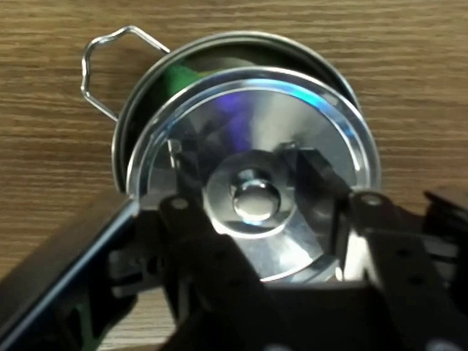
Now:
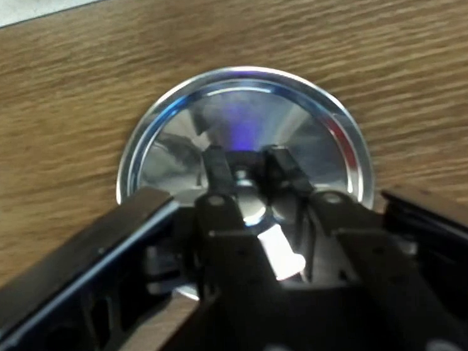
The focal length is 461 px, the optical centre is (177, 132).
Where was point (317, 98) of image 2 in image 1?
moved
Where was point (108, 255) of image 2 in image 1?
on the gripper
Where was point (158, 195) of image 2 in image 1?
on the gripper
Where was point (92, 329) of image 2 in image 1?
on the gripper
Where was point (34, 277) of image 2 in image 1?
on the gripper
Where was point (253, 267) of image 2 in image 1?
on the gripper
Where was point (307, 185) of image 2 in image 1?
on the gripper
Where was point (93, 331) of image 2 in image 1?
on the gripper
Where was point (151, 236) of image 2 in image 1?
on the gripper
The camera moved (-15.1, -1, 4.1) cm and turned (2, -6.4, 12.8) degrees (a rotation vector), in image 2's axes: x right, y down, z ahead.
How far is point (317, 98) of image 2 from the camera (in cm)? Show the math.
Match in image 1: it moved, so can't triangulate
Estimated depth ≈ 16.9 cm
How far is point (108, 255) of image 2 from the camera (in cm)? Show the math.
Match in image 1: it moves with the camera, so can't triangulate
Estimated depth ≈ 10.2 cm
